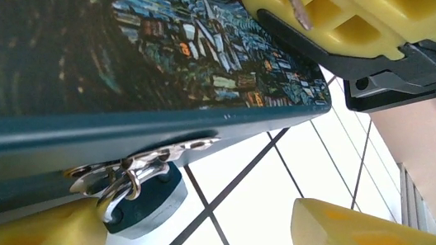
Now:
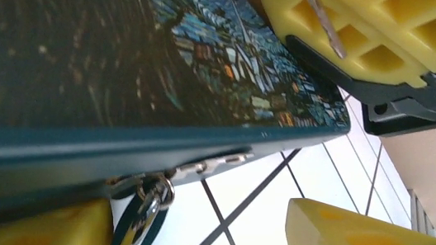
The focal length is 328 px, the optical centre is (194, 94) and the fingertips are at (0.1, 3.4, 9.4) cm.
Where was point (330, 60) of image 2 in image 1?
[305, 35]
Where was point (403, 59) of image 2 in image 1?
[379, 30]
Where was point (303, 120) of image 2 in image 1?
[275, 100]
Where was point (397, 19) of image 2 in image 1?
out of view
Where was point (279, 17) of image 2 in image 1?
out of view
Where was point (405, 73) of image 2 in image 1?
[382, 44]
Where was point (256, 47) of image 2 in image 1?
[221, 23]
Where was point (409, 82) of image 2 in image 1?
[387, 55]
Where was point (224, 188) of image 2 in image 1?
[208, 172]
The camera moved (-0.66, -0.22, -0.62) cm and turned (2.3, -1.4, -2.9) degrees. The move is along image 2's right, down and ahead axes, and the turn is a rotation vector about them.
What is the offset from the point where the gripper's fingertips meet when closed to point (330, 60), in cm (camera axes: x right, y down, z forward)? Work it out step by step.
Match in image 1: (305, 35)
Lens distortion: small
Without the rotation = (305, 35) rotated by (-2.3, 1.4, 2.9) degrees = (316, 54)
Shift in x = 316 - 330 = -14 px
Pixels from centre = 316 - 194 = 122 px
Depth = (focal length × move right - pixels from centre × move ahead) / shift = (328 × (-0.66) - 122 × (-0.62)) / (-14) = (-216.48 - (-75.64)) / (-14) = -140.84 / (-14) = 10.1 cm
Right of the camera = (x - centre x) × depth / focal length = (330 - 194) × 10.1 / 328 = 4.2 cm
Down from the camera = (y - centre y) × depth / focal length = (60 - 94) × 10.1 / 328 = -1.0 cm
Offset = (right, down, depth) - fingertips = (4.2, -1.0, 10.1) - (0.1, 3.4, 9.4) = (4.1, -4.4, 0.7) cm
Between the fingers? no
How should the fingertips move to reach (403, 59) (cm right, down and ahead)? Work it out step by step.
Match in image 1: (379, 30)
Lens distortion: small
Without the rotation = (379, 30) rotated by (-2.3, 1.4, 2.9) degrees = (391, 52)
Shift in x = 391 - 403 = -12 px
Pixels from centre = 391 - 194 = 197 px
Depth = (focal length × move right - pixels from centre × move ahead) / shift = (328 × (-0.66) - 197 × (-0.62)) / (-12) = (-216.48 - (-122.14)) / (-12) = -94.34 / (-12) = 7.9 cm
Right of the camera = (x - centre x) × depth / focal length = (403 - 194) × 7.9 / 328 = 5.0 cm
Down from the camera = (y - centre y) × depth / focal length = (59 - 94) × 7.9 / 328 = -0.8 cm
Offset = (right, down, depth) - fingertips = (5.0, -0.8, 7.9) - (0.1, 3.4, 9.4) = (4.9, -4.2, -1.5) cm
Between the fingers? no
